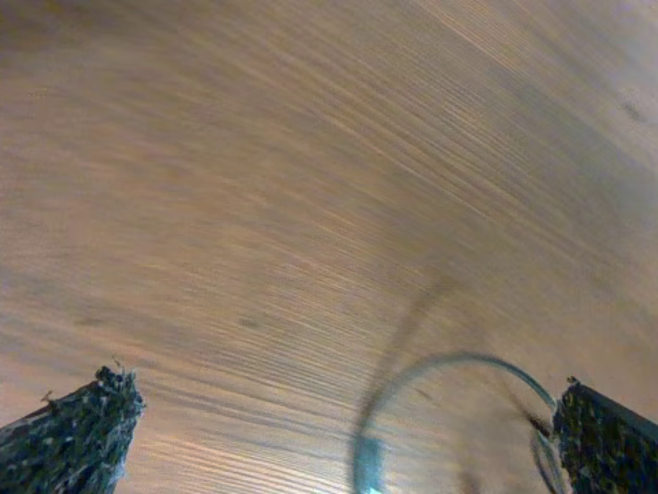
> Give the depth of pixel (203, 474) relative to the camera.
216 mm.
> From where the camera stands, is pixel (121, 421) or pixel (276, 142) closer?
Pixel (121, 421).
> depth of pixel (156, 365)
213 mm.
> Pixel (399, 55) vs pixel (217, 309): is the first one nearer the camera? True or false?
False.
> How far off is pixel (598, 316) from whoever took this picture?
306 mm.
